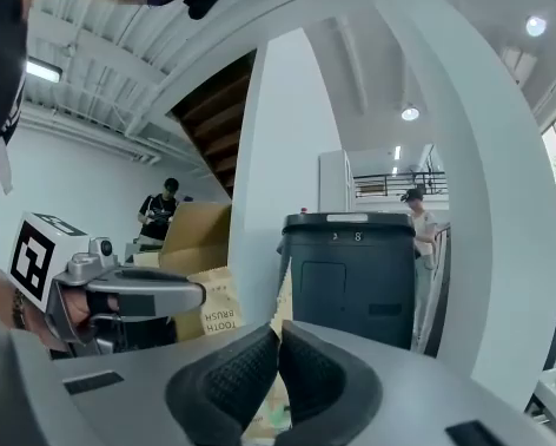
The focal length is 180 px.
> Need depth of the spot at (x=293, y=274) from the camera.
65 centimetres
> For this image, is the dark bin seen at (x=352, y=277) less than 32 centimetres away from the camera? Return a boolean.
False
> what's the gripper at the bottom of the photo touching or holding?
maybe a beige paper packet
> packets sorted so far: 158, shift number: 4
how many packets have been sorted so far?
158 packets have been sorted so far.
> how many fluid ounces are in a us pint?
there are 16 us fluid ounces in a us pint.
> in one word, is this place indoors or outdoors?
indoors
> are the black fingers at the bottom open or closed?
closed or nearly closed
